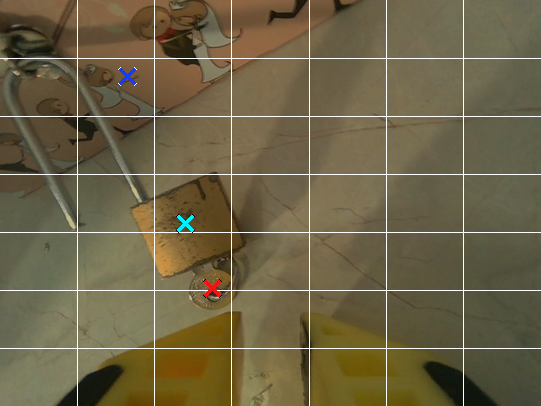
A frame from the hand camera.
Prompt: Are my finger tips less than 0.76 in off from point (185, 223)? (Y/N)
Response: N.

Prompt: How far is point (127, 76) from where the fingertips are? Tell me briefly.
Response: The distance from the fingertips to point (127, 76) is 4.0 in.

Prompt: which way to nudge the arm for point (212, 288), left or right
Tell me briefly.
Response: Relative to my fingers, point (212, 288) is on my left.

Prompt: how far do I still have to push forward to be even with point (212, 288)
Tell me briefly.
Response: Measured along the approach axis, the fingertips are short of point (212, 288) by 0.7 in.

